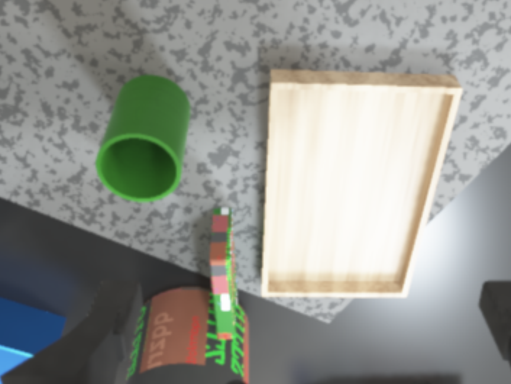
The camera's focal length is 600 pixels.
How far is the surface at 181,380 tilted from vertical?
~0 degrees

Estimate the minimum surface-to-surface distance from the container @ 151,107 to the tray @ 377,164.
~39 mm

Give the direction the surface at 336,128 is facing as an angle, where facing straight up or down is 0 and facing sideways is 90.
~0 degrees

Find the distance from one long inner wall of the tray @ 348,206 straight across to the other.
~85 mm

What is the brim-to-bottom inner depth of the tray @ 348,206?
~11 mm

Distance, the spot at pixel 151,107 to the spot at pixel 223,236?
~88 mm

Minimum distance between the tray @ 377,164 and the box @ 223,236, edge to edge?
~16 mm

